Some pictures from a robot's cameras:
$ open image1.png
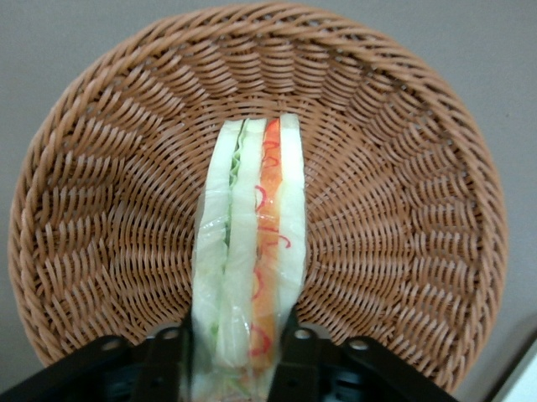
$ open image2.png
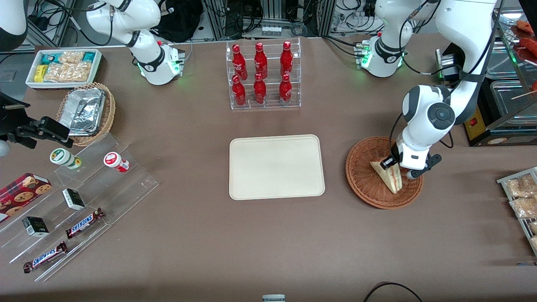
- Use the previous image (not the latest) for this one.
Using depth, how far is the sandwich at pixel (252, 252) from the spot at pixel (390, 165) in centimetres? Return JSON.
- {"estimate_cm": 13.7}
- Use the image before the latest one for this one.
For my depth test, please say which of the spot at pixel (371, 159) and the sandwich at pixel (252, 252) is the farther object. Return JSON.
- {"estimate": "spot at pixel (371, 159)"}
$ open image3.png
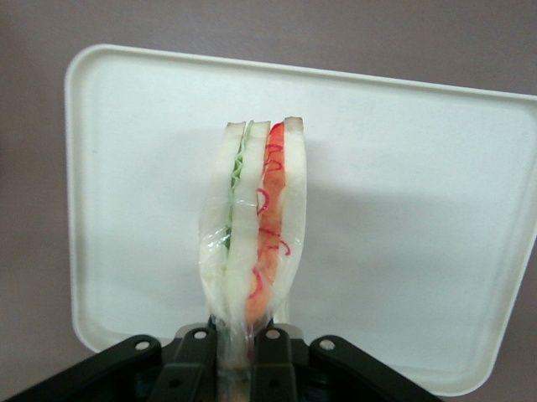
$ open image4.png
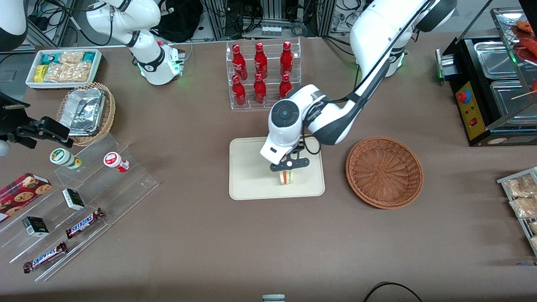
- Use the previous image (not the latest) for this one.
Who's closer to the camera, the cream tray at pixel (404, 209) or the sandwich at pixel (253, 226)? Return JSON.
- {"estimate": "sandwich"}
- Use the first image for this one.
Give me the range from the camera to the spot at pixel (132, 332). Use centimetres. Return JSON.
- {"estimate_cm": 23.8}
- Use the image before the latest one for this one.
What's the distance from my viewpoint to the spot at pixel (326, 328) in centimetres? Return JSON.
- {"estimate_cm": 29.5}
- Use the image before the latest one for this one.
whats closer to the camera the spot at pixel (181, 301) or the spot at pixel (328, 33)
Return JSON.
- {"estimate": "spot at pixel (328, 33)"}
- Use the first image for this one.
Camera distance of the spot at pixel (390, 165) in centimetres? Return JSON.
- {"estimate_cm": 22.8}
